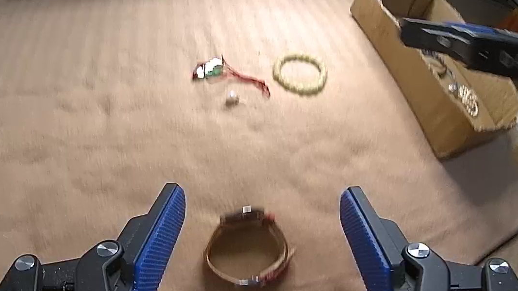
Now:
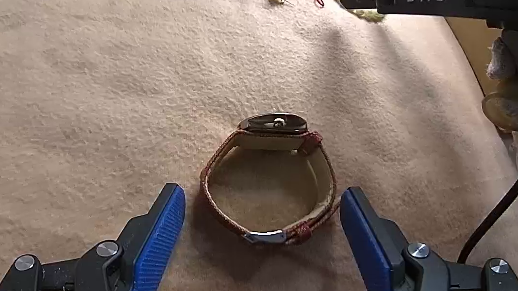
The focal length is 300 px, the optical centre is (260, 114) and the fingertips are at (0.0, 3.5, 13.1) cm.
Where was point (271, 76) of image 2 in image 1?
[236, 171]
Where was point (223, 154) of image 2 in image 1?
[214, 236]
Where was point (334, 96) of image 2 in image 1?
[284, 175]
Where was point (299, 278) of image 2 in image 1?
out of view
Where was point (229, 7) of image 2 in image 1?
[197, 117]
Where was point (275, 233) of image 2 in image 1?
[253, 279]
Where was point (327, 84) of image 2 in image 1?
[278, 167]
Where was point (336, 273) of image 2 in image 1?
out of view
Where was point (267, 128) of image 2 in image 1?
[238, 218]
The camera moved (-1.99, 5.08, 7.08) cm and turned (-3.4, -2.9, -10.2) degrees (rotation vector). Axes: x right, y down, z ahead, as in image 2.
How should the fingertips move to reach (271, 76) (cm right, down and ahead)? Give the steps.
Same point in image 1: (236, 171)
Lens distortion: small
Without the rotation = (236, 171) rotated by (3.4, 2.9, 10.2) degrees = (243, 149)
Disparity in y = 149 − 76 = 73 px
Pixels from centre = 149 − 114 = 35 px
Depth = (focal length × move down − pixels from centre × move ahead) / disparity = (300 × 5.08 − 35 × 7.08) / 73 = (1524 − 247.8) / 73 = 1276.2 / 73 = 17.5 cm
Right of the camera = (x − centre x) × depth / focal length = (271 − 260) × 17.5 / 300 = 0.6 cm
Down from the camera = (y − centre y) × depth / focal length = (76 − 114) × 17.5 / 300 = -2.2 cm
Offset = (right, down, depth) − fingertips = (0.6, -2.2, 17.5) − (0.0, 3.5, 13.1) = (0.6, -5.7, 4.4) cm
If I closed now, would that point be between the fingertips? no
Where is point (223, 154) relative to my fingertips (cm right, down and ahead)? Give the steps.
Same point in image 1: (214, 236)
Lens distortion: too large to triangulate
Estimated depth ≈ 12.9 cm
Right of the camera = (x − centre x) × depth / focal length = (223 − 260) × 12.9 / 300 = -1.6 cm
Down from the camera = (y − centre y) × depth / focal length = (154 − 114) × 12.9 / 300 = 1.7 cm
Offset = (right, down, depth) − fingertips = (-1.6, 1.7, 12.9) − (0.0, 3.5, 13.1) = (-1.6, -1.8, -0.2) cm
If I closed now, would that point be between the fingertips? maybe
